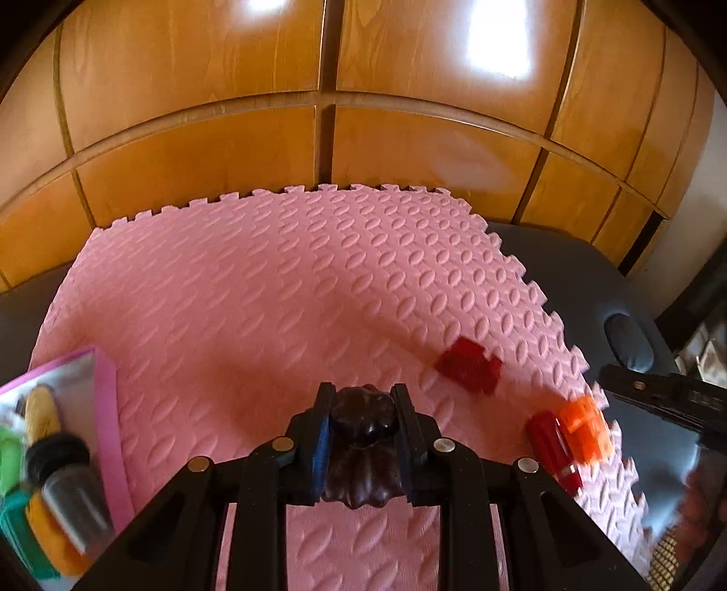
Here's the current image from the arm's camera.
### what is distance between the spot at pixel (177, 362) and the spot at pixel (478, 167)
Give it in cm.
Roughly 48.5 cm.

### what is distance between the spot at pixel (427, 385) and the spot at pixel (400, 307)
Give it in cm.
Roughly 7.3 cm.

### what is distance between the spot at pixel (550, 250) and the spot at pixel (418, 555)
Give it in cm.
Roughly 48.8 cm.

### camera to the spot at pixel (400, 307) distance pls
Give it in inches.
Roughly 9.3 in.

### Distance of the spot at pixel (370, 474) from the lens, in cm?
Roughly 9.8 cm.

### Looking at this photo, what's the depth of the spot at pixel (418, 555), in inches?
Roughly 4.6 in.

